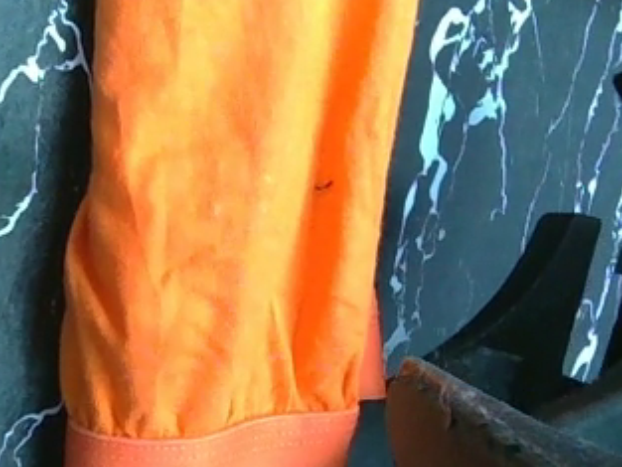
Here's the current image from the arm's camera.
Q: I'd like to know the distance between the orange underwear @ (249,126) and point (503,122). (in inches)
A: 6.4 inches
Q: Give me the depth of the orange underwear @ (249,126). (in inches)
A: 7.4 inches
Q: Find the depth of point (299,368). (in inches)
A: 8.4 inches
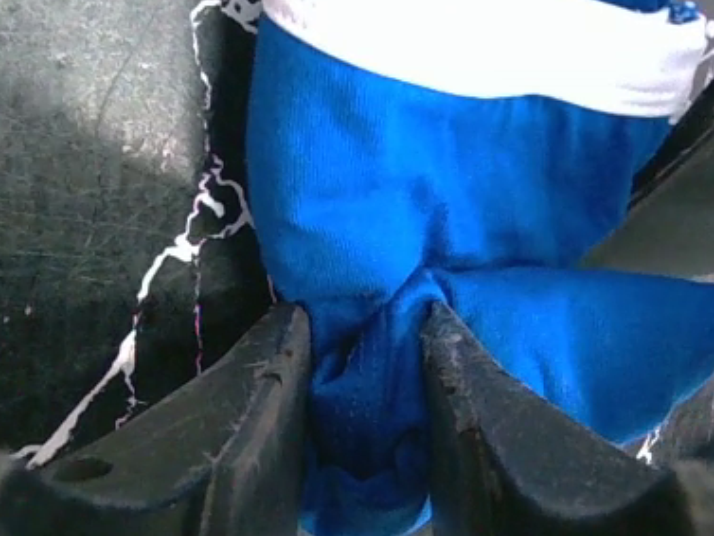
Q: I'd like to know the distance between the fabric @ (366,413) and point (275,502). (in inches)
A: 1.3 inches
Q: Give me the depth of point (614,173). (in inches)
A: 6.1 inches
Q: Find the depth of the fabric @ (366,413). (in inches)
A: 5.3 inches
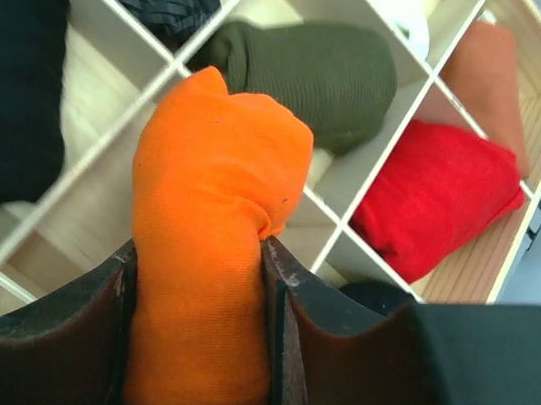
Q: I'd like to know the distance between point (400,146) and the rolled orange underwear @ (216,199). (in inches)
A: 6.8 inches
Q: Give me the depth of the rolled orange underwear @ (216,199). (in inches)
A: 4.4 inches
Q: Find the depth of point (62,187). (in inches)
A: 6.2 inches
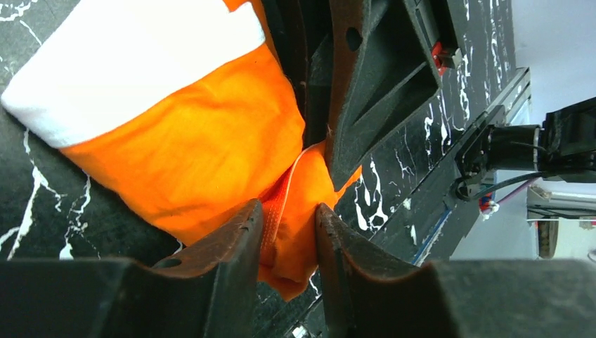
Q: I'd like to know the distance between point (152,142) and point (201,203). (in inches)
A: 1.3 inches
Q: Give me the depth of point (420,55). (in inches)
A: 5.7 inches
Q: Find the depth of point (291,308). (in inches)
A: 7.8 inches
